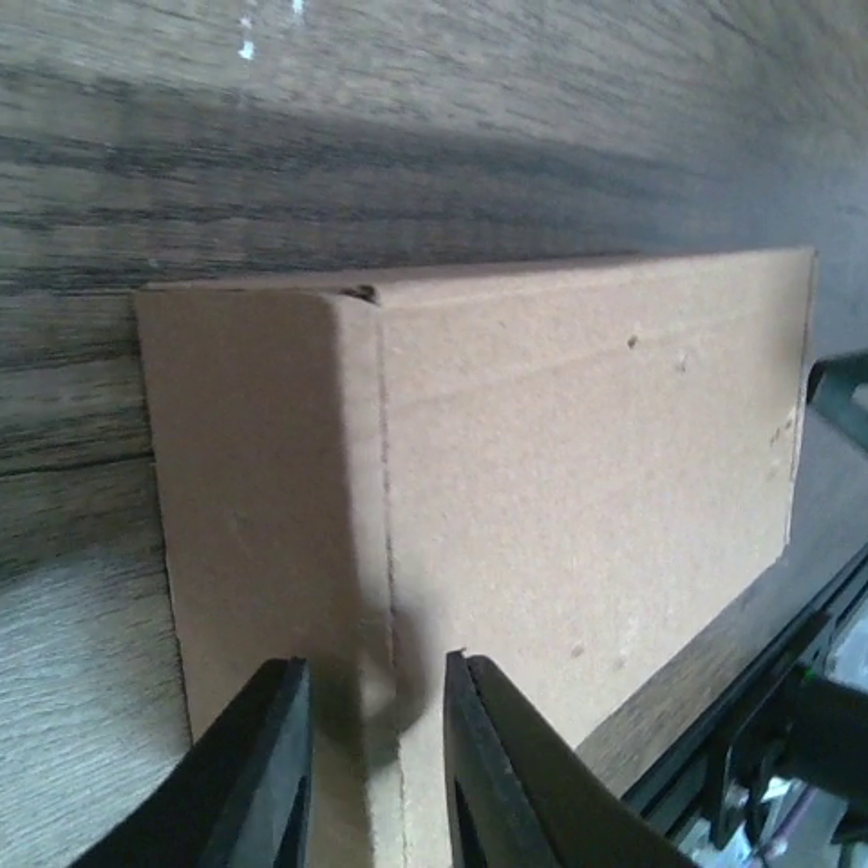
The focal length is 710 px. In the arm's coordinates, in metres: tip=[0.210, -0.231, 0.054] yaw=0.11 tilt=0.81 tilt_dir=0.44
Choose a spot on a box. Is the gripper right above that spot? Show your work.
Box: pixel (525, 465)
Where the gripper would land: (378, 698)
Error right in the image ~ 0.028 m
Error up in the image ~ 0.028 m
Image right, in the arm's axes = (cos(yaw), sin(yaw)) = (cos(0.11), sin(0.11)) = (0.994, 0.110)
Image up, in the arm's axes = (-sin(yaw), cos(yaw)) = (-0.110, 0.994)
Move = error right * image right + error up * image up = 0.028 * (0.994, 0.110) + 0.028 * (-0.110, 0.994) = (0.025, 0.031) m
Target = tip + move = (0.210, -0.231) + (0.025, 0.031) = (0.235, -0.200) m
Length of the move = sqrt(0.025**2 + 0.031**2) = 0.040 m
Lined up (within 0.02 m)? 0.040 >= 0.02, so no
